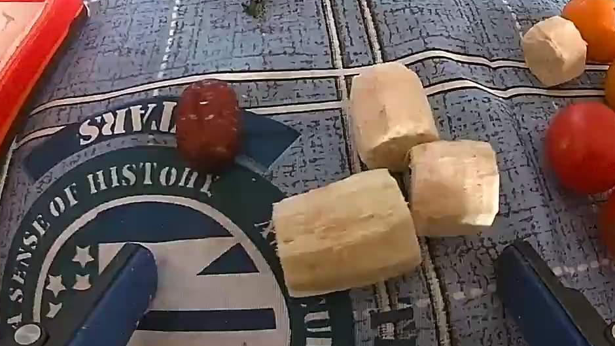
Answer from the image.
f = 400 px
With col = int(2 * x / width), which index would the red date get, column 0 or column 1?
column 0

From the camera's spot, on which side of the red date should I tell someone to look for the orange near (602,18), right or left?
right

